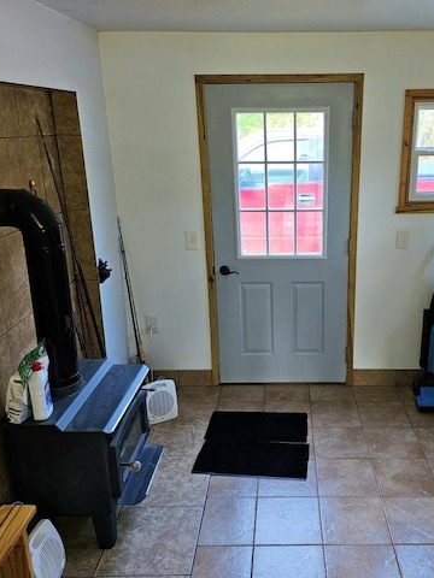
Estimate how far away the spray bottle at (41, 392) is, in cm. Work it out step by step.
Opposite edges: (36, 360), (43, 420)
Actual size ~ 24.2 cm
Apparent size = sqrt((43 - 36)**2 + (420 - 360)**2) = 60 px
Focal length ~ 520 px
Depth = focal length * actual size / apparent size = 520 * 24.2 / 60 = 209.7 cm
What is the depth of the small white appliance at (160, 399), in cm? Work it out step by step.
Opposite edges: (158, 379), (165, 421)
Actual size ~ 27.2 cm
Apparent size = sqrt((165 - 158)**2 + (421 - 379)**2) = 43 px
Depth = focal length * actual size / apparent size = 520 * 27.2 / 43 = 328.9 cm
